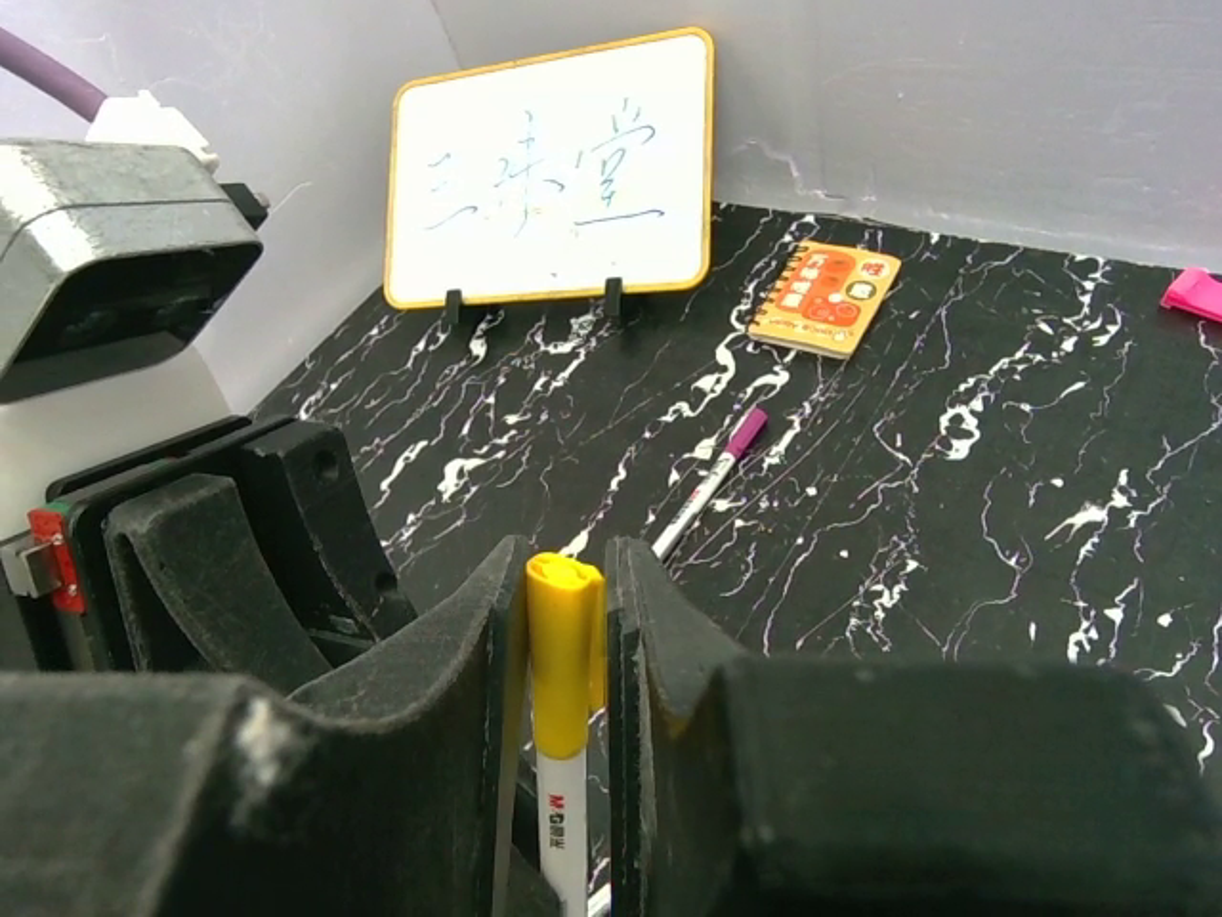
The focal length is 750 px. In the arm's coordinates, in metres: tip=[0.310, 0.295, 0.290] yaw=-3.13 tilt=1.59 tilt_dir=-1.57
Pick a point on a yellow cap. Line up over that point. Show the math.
Yellow cap: pixel (566, 591)
Going straight down, the gripper lands at: (769, 864)
Error right in the picture ≈ 0.004 m
Error up in the picture ≈ -0.017 m (as if seen from straight overhead; perspective puts the point's pixel above the landing spot)
Picture right, in the arm's axes = (cos(yaw), sin(yaw)) = (cos(-3.13), sin(-3.13)) = (-1.000, -0.012)
Picture up, in the arm's axes = (-sin(yaw), cos(yaw)) = (0.012, -1.000)
Move = error right × picture right + error up × picture up = 0.004 × (-1.000, -0.012) + (-0.017) × (0.012, -1.000) = (-0.004, 0.017) m
Target = tip + move = (0.310, 0.295) + (-0.004, 0.017) = (0.306, 0.312) m
Distance to move = √((-0.004)² + 0.017²) = 0.017 m
Lined up already (within 0.02 m)? 0.017 < 0.02, so yes
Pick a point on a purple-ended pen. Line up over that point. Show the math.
Purple-ended pen: pixel (749, 428)
Going straight down, the gripper lands at: (769, 864)
Error right in the picture ≈ 0.028 m (as if seen from straight overhead; perspective puts the point's pixel left of the landing spot)
Error up in the picture ≈ 0.256 m
Picture right, in the arm's axes = (cos(yaw), sin(yaw)) = (cos(-3.13), sin(-3.13)) = (-1.000, -0.012)
Picture up, in the arm's axes = (-sin(yaw), cos(yaw)) = (0.012, -1.000)
Move = error right × picture right + error up × picture up = 0.028 × (-1.000, -0.012) + 0.256 × (0.012, -1.000) = (-0.025, -0.256) m
Target = tip + move = (0.310, 0.295) + (-0.025, -0.256) = (0.285, 0.039) m
Distance to move = √((-0.025)² + (-0.256)²) = 0.257 m
Lined up already (within 0.02 m)? 0.257 ≥ 0.02, so no
